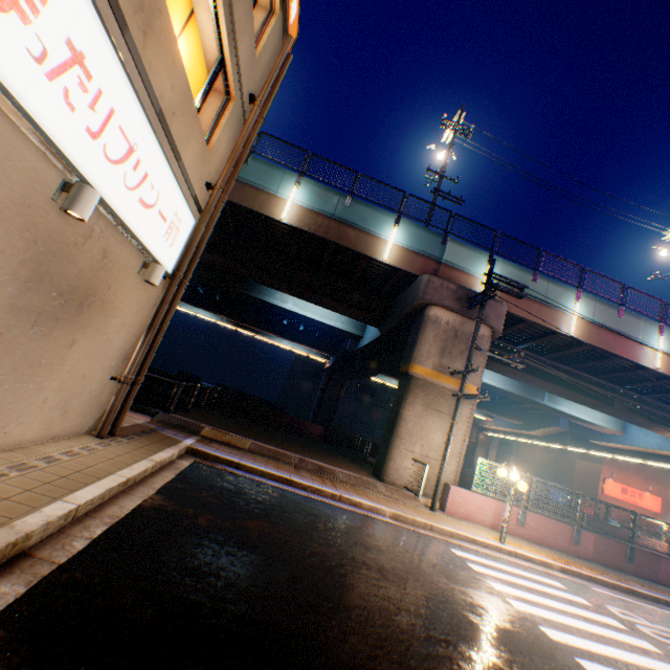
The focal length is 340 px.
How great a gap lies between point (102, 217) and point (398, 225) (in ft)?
43.3

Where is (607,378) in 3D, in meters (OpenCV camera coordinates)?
(16.71, 2.66, 20.53)

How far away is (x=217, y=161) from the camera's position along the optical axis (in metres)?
8.47

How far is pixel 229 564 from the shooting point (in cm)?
432

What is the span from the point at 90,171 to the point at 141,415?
875 cm

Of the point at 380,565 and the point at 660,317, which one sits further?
the point at 660,317

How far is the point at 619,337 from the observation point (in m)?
17.1

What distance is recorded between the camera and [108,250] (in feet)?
18.3

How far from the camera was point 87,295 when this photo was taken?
548 centimetres

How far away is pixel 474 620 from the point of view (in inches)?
202

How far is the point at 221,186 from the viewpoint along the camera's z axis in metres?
8.41

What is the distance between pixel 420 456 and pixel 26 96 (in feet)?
46.7

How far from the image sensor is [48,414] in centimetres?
561

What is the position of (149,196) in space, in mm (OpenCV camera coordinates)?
(-3185, -2378, 5742)

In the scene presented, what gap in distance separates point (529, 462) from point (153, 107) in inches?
1992

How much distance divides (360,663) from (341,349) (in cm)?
2952

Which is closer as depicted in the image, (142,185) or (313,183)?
(142,185)

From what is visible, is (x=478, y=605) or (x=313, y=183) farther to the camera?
(x=313, y=183)

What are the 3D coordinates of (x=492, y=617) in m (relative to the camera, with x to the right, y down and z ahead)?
(2.56, 4.59, 5.45)

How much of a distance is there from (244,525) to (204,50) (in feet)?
31.5

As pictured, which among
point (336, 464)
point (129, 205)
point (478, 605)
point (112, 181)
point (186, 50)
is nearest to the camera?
point (112, 181)

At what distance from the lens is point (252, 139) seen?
30.8 ft

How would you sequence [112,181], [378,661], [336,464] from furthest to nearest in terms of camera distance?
[336,464] → [112,181] → [378,661]
